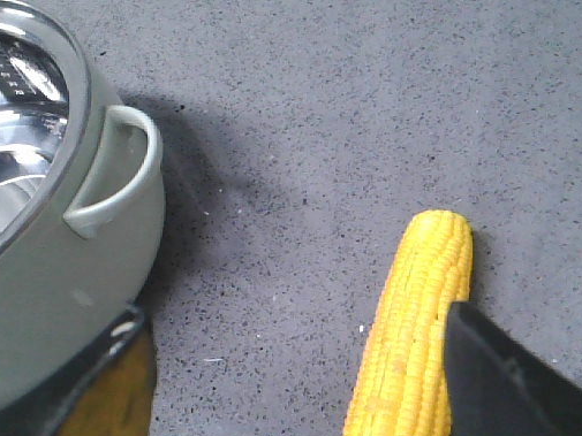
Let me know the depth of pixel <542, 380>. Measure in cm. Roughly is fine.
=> roughly 9 cm
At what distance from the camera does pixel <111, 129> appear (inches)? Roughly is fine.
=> roughly 12 in
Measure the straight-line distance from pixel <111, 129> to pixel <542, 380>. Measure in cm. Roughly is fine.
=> roughly 27 cm
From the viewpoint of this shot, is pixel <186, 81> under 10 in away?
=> no
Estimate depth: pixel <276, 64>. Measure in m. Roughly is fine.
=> roughly 0.49 m
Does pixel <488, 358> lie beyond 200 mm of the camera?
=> no
